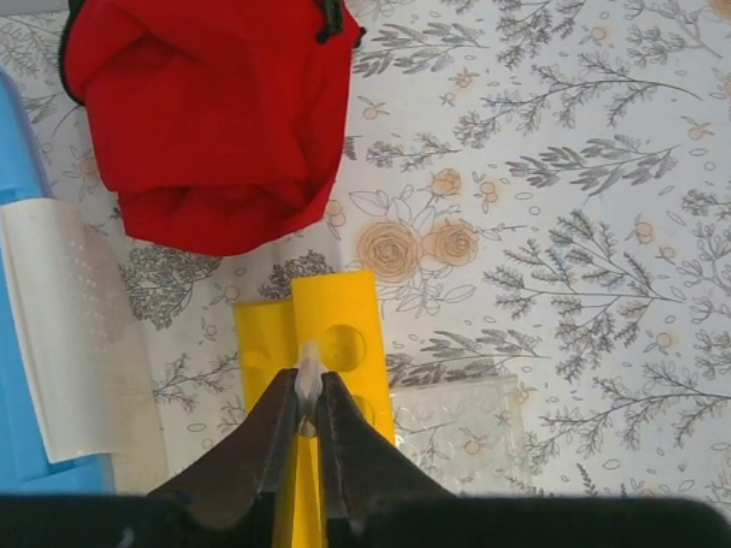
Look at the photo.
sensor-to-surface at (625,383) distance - 376 millimetres
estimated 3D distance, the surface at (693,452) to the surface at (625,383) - 57 millimetres
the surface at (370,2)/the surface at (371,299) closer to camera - the surface at (371,299)
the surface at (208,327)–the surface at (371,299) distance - 128 millimetres
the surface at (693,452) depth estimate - 372 millimetres
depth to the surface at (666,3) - 426 millimetres
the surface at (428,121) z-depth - 398 millimetres
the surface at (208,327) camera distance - 362 millimetres
